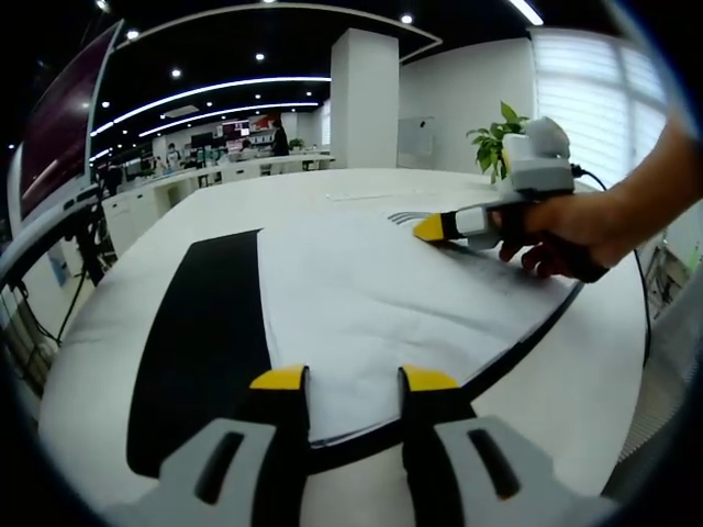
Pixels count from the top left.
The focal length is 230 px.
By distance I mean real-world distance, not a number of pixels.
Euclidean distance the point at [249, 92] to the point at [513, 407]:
705.9 centimeters
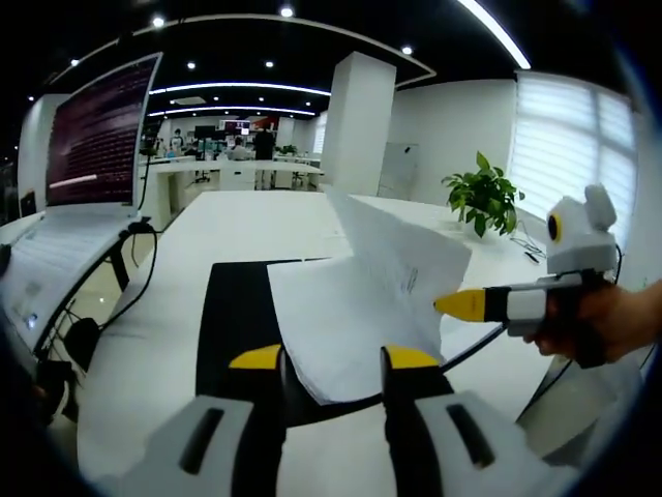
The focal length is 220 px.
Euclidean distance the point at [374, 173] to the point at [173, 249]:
304.7 centimeters
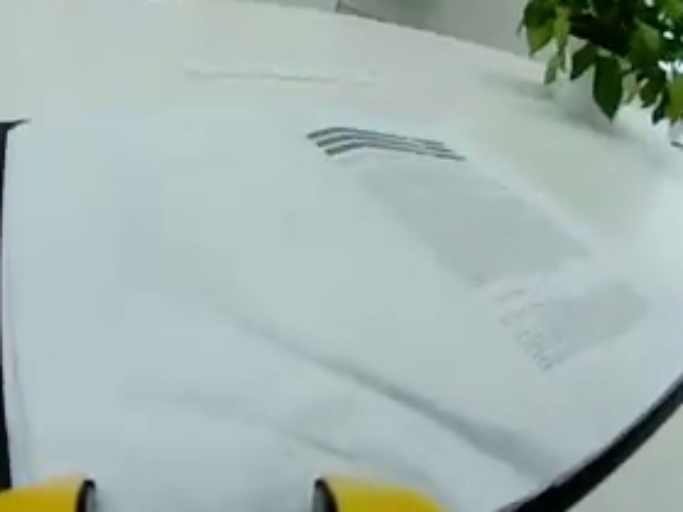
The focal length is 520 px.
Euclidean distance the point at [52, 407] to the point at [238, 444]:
5.5 centimeters
